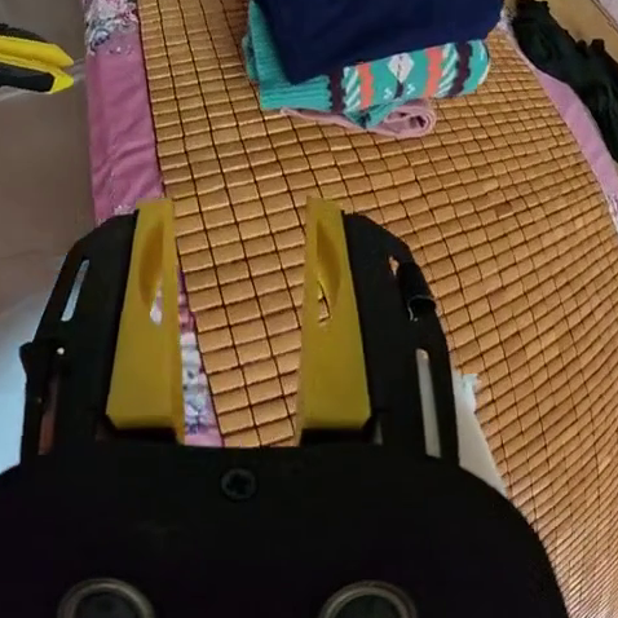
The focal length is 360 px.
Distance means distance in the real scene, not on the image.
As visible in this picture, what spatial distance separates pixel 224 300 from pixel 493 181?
490 millimetres

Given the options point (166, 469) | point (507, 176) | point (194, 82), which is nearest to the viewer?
point (166, 469)

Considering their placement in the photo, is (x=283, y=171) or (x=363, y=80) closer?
(x=363, y=80)

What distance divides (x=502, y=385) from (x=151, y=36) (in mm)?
826

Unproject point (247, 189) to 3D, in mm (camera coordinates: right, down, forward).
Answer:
(-83, -162, 472)

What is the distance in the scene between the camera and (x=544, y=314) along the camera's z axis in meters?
0.559

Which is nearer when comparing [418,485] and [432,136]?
[418,485]

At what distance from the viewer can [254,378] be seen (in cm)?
44.5

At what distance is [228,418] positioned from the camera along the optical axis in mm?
433

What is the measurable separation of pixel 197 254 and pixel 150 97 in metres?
0.276

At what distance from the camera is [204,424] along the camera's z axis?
0.432 m

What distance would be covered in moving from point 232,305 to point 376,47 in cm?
36.6

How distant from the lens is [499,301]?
0.540m

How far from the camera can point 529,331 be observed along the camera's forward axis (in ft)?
1.793

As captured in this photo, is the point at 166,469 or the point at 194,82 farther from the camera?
the point at 194,82

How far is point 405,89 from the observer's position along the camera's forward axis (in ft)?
1.305

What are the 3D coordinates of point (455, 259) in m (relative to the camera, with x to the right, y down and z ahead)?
(0.222, -0.065, 0.530)

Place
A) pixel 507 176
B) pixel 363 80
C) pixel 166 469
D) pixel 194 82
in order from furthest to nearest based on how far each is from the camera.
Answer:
pixel 507 176 → pixel 194 82 → pixel 363 80 → pixel 166 469

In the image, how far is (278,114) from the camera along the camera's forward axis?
49.8cm

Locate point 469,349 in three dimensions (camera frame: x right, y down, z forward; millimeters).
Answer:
(233, 68, 516)

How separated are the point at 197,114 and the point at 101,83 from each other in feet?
0.639

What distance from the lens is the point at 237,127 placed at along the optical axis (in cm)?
48.3

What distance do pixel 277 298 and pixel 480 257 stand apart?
32.3 centimetres
